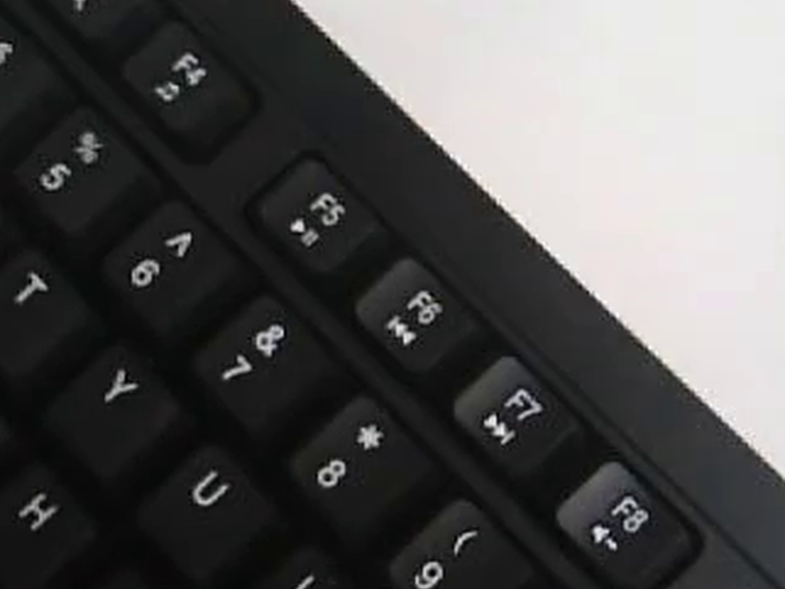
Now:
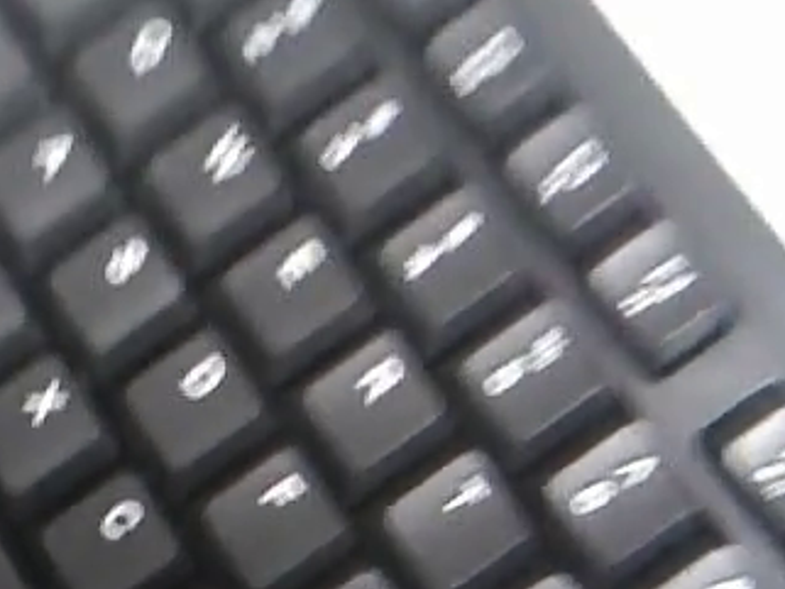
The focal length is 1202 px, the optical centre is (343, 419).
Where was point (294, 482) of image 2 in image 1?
out of view
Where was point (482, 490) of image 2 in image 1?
[43, 283]
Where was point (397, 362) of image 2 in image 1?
out of view
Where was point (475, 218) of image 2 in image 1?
[13, 36]
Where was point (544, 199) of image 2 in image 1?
[73, 9]
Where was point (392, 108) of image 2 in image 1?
out of view
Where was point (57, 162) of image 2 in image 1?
out of view
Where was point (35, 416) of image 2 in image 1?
out of view
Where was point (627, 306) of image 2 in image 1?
[157, 97]
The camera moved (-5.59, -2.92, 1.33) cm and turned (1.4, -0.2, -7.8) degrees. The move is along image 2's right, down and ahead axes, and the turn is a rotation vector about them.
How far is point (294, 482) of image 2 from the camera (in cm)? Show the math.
Same point in image 1: out of view, so can't triangulate
Estimated depth ≈ 15.5 cm
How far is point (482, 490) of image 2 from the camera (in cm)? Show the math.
Same point in image 1: (43, 283)
Lens distortion: small
With the camera's turn undone = (43, 283) rotated by (-1.4, 0.2, 7.8) degrees = (67, 274)
Shift in x = 67 − 482 = -415 px
Pixels from centre = 67 − 343 = -276 px
Depth = (focal length × move right − pixels from centre × move ahead) / shift = (1202 × (-5.59) − (-276) × 1.33) / (-415) = (-6719.18 − (-367.08)) / (-415) = -6352.1 / (-415) = 15.3 cm
